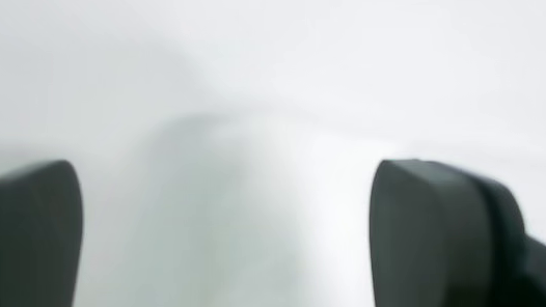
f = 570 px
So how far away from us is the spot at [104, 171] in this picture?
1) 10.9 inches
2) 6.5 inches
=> 2) 6.5 inches
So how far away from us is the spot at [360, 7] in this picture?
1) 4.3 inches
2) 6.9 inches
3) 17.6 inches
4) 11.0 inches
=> 2) 6.9 inches
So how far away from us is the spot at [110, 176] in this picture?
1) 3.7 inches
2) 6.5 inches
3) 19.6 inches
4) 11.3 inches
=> 2) 6.5 inches
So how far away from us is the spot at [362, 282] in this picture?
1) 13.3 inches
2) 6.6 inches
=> 2) 6.6 inches
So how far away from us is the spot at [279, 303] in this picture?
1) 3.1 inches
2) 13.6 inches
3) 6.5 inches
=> 3) 6.5 inches
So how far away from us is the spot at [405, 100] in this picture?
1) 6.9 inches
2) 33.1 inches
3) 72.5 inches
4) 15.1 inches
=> 1) 6.9 inches
